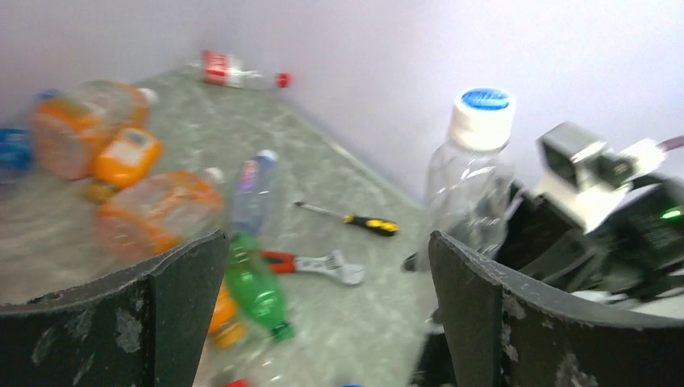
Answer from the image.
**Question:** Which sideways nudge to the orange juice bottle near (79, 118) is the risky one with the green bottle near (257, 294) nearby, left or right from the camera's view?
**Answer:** right

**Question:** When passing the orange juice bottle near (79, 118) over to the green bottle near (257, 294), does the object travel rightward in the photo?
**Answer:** yes

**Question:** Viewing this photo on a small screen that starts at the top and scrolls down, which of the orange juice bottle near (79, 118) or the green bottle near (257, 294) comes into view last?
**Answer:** the green bottle

